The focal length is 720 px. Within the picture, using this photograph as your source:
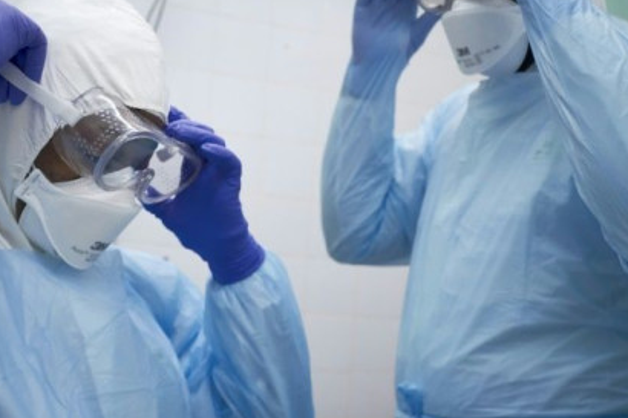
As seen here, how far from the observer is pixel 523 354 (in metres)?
1.09

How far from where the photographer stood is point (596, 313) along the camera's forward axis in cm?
110

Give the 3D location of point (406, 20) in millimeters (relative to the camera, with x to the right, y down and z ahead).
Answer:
(188, -385, 1485)

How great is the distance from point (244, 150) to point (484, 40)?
990mm

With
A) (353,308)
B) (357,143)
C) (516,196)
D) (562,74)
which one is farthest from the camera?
(353,308)

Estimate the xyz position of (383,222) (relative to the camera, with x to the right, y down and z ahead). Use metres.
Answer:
(0.14, 0.03, 1.50)

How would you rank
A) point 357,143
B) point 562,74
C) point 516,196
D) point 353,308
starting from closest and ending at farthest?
point 562,74, point 516,196, point 357,143, point 353,308

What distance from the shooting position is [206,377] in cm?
113

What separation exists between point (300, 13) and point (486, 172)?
3.68ft

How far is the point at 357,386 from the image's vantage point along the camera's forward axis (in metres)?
2.16

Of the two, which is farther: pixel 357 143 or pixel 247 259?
pixel 357 143

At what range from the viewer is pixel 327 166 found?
1.48m

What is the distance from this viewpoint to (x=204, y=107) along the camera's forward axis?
2.03m

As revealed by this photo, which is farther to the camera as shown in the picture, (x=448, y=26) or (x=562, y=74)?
(x=448, y=26)

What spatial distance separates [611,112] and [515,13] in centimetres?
33

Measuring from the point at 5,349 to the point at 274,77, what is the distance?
57.0 inches

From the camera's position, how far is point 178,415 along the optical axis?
3.15 ft

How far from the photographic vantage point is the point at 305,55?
7.10 feet

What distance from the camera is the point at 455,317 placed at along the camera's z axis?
1153 millimetres

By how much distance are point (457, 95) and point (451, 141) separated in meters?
0.20

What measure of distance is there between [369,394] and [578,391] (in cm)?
117

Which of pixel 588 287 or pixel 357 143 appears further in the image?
pixel 357 143

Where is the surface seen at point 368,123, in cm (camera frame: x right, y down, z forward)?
(11, -17, 145)
